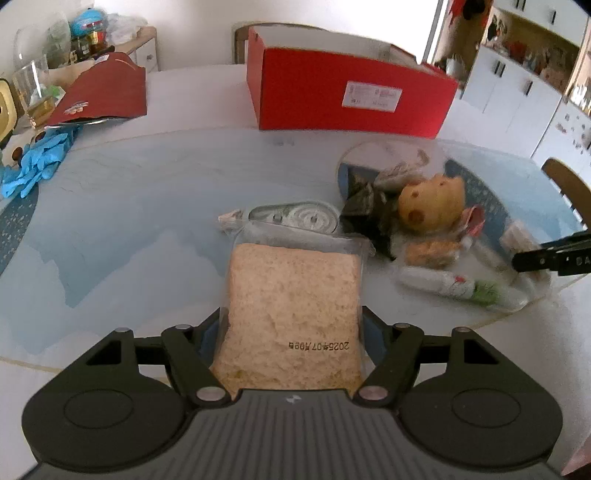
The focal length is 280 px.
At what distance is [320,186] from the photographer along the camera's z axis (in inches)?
10.48

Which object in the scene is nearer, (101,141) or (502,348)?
(502,348)

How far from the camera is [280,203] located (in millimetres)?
246

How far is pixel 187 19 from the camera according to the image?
0.79 m

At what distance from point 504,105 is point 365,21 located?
5.314ft

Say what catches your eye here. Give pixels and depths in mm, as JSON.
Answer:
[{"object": "flat silvery tin", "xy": [299, 218], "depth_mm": 214}, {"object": "bagged bread slice", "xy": [292, 314], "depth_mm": 144}, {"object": "table", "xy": [148, 207], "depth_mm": 228}, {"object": "red cardboard box", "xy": [347, 92], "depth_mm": 295}, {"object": "red paper bag", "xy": [103, 96], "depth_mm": 316}]

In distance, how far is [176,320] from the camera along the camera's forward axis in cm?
16.9

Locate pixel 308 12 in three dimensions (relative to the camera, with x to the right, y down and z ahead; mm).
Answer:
(69, -1003, 872)

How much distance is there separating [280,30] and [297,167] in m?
0.30

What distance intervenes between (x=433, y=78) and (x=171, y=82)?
45.1cm

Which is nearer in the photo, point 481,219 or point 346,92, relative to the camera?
point 481,219

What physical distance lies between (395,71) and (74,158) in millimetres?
428

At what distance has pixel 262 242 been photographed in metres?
0.18

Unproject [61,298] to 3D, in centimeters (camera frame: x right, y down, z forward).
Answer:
(-18.6, 4.2, 16.2)

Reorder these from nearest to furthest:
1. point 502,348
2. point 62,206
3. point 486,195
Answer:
point 502,348, point 62,206, point 486,195

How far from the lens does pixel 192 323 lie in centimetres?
17.0

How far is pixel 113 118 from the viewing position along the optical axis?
1.091ft

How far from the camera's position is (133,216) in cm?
22.0
